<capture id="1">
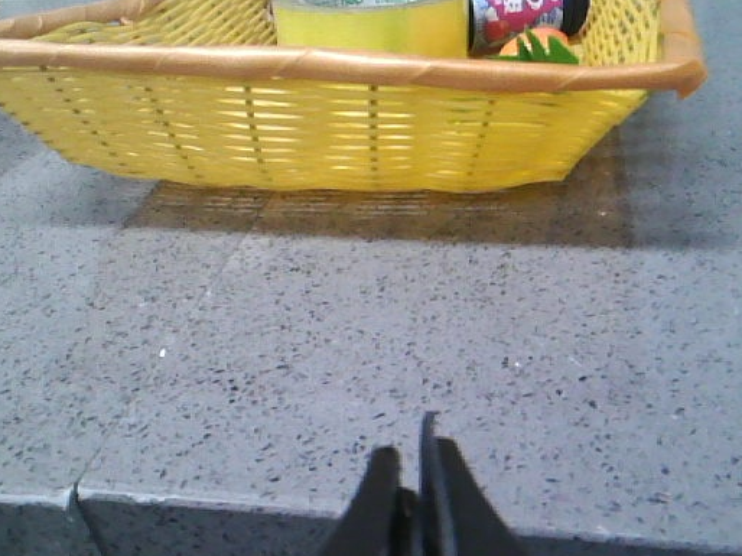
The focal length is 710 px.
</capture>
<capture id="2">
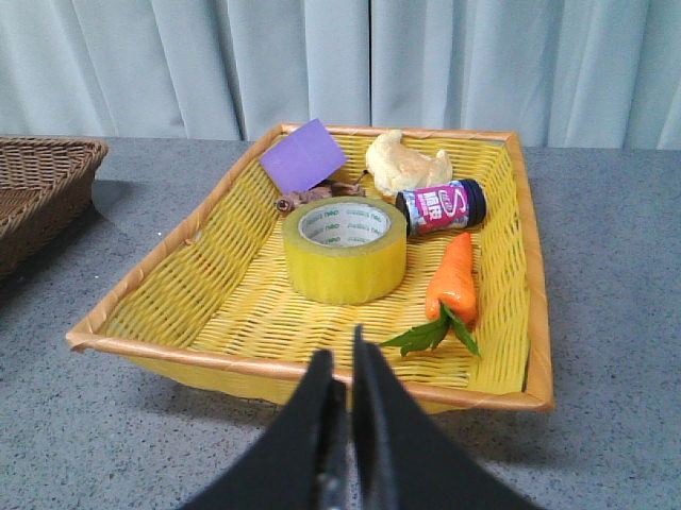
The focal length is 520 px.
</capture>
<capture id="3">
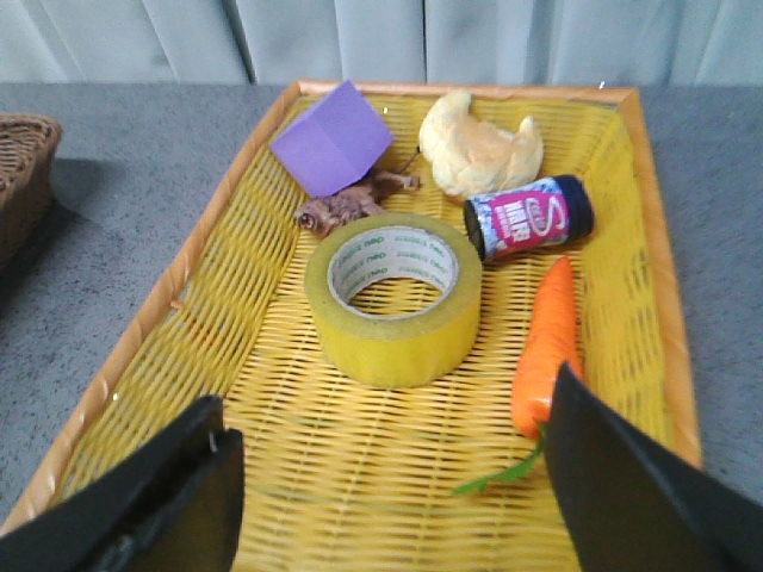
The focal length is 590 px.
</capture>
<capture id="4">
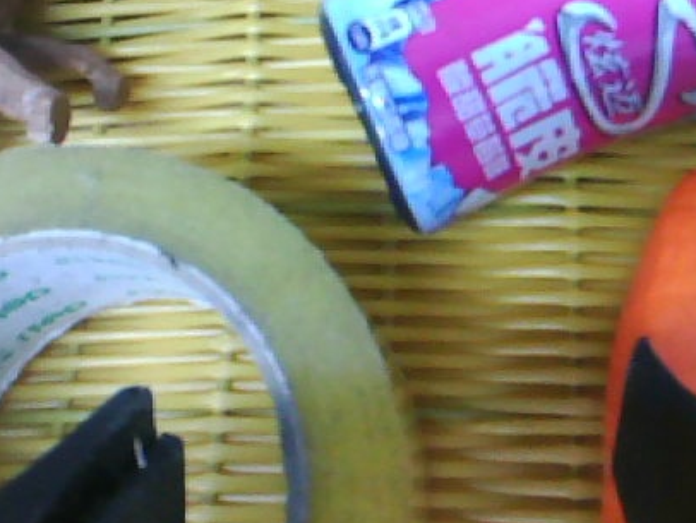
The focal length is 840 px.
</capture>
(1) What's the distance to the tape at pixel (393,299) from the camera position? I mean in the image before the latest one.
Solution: 418mm
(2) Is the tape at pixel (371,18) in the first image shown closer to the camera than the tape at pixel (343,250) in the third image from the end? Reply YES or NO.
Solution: YES
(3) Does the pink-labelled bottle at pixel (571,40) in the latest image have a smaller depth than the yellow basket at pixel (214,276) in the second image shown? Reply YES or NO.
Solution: YES
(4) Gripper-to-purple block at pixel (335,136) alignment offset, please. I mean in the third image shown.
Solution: Left: 37mm, then up: 12mm
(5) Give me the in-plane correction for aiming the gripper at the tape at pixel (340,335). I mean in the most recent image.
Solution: Left: 8mm, then up: 8mm
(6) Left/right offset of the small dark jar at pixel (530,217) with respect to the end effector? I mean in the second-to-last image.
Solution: Right: 98mm
